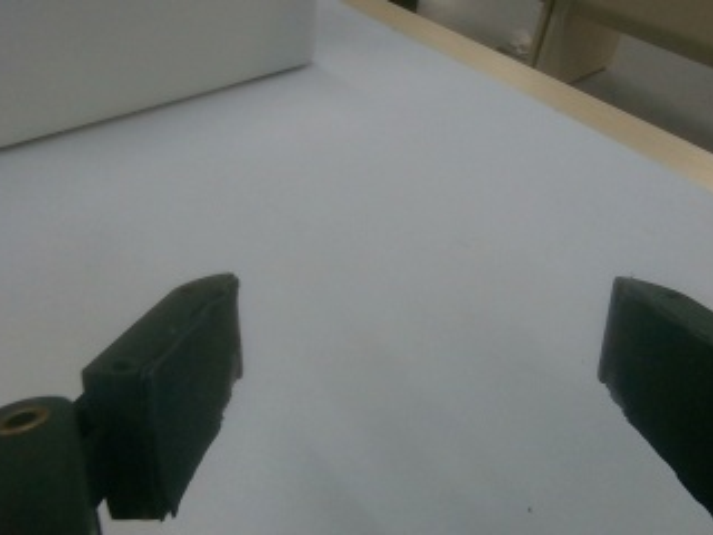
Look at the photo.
distance camera to the point at (125,435) - 6.7 centimetres
distance camera to the white bin at (105,56) - 31.5 centimetres
distance camera to the point at (143,25) - 31.9 centimetres
distance camera to the point at (379,366) - 22.1 centimetres
distance camera to the point at (379,85) - 40.6 centimetres
distance camera to the point at (680,99) - 191.6 centimetres
